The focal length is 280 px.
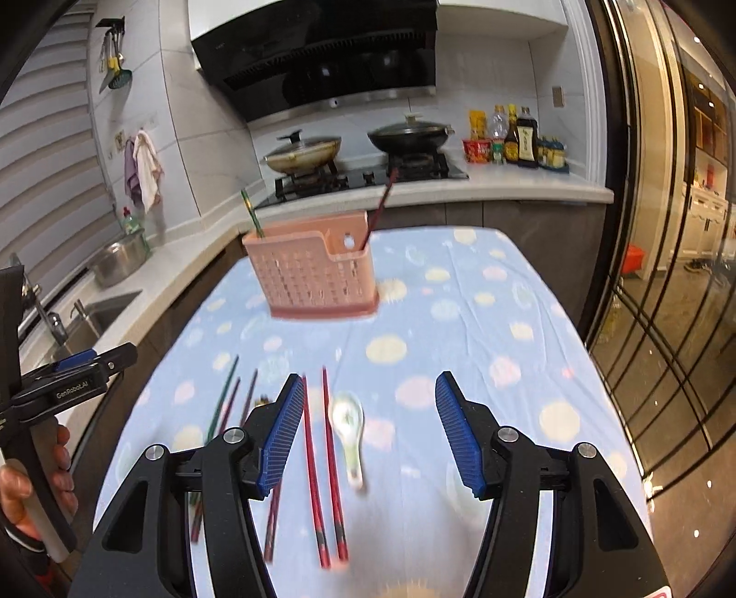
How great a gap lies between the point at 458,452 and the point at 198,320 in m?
0.567

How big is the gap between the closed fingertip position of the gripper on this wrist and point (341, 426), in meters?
0.182

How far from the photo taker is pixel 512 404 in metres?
0.275

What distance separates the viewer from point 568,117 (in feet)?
2.470

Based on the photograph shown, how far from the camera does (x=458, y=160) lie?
1.119m

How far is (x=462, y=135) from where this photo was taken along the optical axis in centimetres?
111.9

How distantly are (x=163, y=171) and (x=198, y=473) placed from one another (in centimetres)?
109.6

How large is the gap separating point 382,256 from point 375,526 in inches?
19.26

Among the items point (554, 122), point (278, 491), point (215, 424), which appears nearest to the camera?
point (278, 491)

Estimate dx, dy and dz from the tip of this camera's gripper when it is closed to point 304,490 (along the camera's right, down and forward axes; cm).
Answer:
(-6.6, 14.1, 10.5)

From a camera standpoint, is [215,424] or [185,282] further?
[185,282]

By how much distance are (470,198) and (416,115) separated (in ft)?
1.340

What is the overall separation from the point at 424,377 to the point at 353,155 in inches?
48.22

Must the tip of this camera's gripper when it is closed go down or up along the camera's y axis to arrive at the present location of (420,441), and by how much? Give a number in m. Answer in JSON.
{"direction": "down", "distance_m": 0.097}

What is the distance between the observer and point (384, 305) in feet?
1.491

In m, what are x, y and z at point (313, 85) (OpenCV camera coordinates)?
(-0.244, -0.957, 0.925)

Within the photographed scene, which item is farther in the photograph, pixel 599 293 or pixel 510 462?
pixel 599 293

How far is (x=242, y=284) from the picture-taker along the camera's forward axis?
0.590m

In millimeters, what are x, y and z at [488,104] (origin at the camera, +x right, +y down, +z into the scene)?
(561, -967, 1005)

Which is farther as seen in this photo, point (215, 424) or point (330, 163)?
point (330, 163)

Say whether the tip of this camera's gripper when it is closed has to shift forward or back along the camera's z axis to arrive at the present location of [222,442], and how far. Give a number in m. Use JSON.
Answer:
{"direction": "back", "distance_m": 0.060}

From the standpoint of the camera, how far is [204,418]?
0.313 meters

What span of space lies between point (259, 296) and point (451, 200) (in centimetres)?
59.5

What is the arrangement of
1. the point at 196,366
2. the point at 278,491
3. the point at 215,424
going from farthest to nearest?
the point at 196,366 → the point at 215,424 → the point at 278,491

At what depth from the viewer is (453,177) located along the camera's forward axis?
2.708 ft

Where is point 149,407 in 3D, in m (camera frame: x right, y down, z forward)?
(-0.352, 0.157, 0.333)

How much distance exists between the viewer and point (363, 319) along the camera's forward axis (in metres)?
0.433
